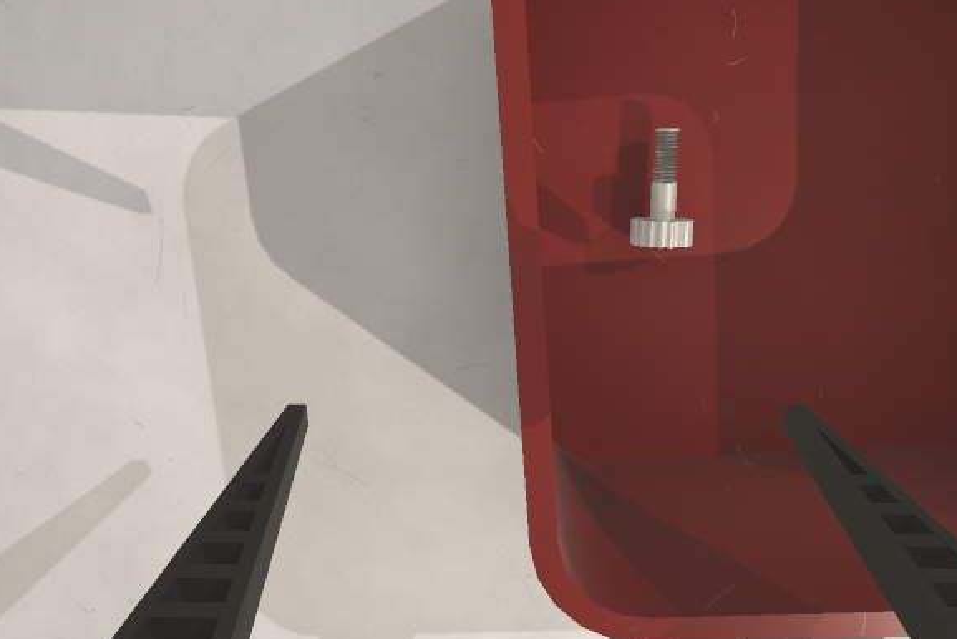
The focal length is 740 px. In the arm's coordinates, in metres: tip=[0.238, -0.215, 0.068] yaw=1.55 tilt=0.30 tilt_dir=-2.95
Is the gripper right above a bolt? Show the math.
Bolt: at (662, 203)
Where the gripper would land: (534, 349)
Offset right in the picture ≈ 0.028 m
Offset up in the picture ≈ 0.040 m
Picture right, in the arm's axes = (cos(yaw), sin(yaw)) = (cos(1.55), sin(1.55)) = (0.021, 1.000)
Picture up, in the arm's axes = (-sin(yaw), cos(yaw)) = (-1.000, 0.021)
Move = offset right × picture right + offset up × picture up = 0.028 × (0.021, 1.000) + 0.040 × (-1.000, 0.021) = (-0.039, 0.029) m
Goal = tip + move = (0.238, -0.215) + (-0.039, 0.029) = (0.199, -0.186) m
Length of the move = √((-0.039)² + 0.029²) = 0.049 m
Lined up (within 0.02 m)? 0.049 ≥ 0.02, so no
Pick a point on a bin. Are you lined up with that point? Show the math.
Bin: at (780, 266)
Where the gripper would land: (534, 349)
Offset right in the picture ≈ 0.061 m
Offset up in the picture ≈ 0.023 m
Picture right, in the arm's axes = (cos(yaw), sin(yaw)) = (cos(1.55), sin(1.55)) = (0.021, 1.000)
Picture up, in the arm's axes = (-sin(yaw), cos(yaw)) = (-1.000, 0.021)
Move = offset right × picture right + offset up × picture up = 0.061 × (0.021, 1.000) + 0.023 × (-1.000, 0.021) = (-0.022, 0.061) m
Goal = tip + move = (0.238, -0.215) + (-0.022, 0.061) = (0.216, -0.154) m
Length of the move = √((-0.022)² + 0.061²) = 0.065 m
Lined up (within 0.02 m)? 0.065 ≥ 0.02, so no
